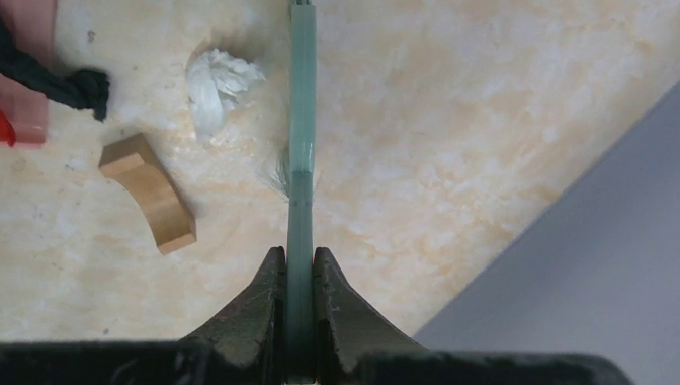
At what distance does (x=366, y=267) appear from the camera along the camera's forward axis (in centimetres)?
38.5

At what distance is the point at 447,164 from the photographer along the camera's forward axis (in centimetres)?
34.2

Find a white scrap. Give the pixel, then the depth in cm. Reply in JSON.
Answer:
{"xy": [221, 85], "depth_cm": 25.0}

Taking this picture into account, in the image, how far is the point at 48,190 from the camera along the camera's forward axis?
10.26 inches

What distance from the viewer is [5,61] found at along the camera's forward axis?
0.672ft

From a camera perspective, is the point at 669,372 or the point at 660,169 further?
the point at 660,169

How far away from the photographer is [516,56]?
0.30 metres

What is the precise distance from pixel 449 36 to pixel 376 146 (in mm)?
85

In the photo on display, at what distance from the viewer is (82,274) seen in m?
0.30

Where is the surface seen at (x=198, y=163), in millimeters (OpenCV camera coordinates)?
(-92, -19, 281)

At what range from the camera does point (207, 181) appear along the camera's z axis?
0.29 metres

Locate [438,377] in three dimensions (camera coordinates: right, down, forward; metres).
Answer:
(0.009, 0.018, 0.043)

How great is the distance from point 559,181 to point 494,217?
0.06 meters

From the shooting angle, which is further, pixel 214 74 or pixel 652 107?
pixel 652 107

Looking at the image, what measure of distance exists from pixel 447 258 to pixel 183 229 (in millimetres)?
242

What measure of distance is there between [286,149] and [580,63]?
220 mm

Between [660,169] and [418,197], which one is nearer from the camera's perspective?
[418,197]

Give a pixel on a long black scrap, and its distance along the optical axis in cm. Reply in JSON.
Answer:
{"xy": [79, 88], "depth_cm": 22.6}

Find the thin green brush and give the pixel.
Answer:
(302, 100)

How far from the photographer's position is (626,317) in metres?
0.38

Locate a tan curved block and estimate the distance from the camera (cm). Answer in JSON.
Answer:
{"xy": [148, 191], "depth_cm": 26.9}
